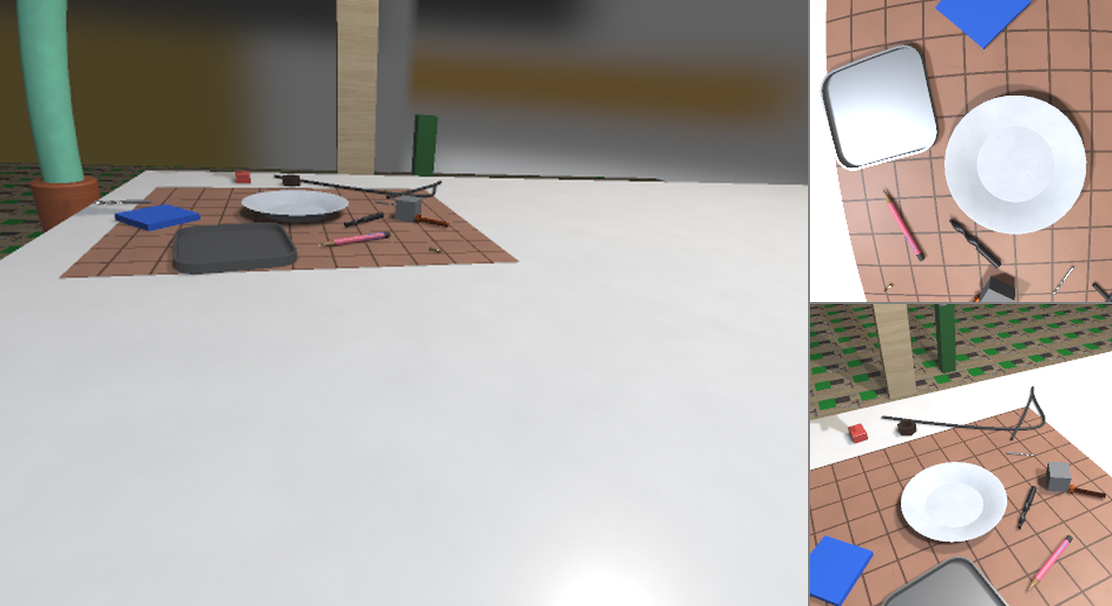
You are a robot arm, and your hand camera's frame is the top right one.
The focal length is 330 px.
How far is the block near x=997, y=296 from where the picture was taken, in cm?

It's 37.8 cm away.

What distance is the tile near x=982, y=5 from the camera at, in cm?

35.2 cm.

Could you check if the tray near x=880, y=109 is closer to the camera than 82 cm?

yes

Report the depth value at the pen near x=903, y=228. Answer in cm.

Around 41.0 cm.

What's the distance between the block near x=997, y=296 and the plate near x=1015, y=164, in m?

Just about 0.165 m.

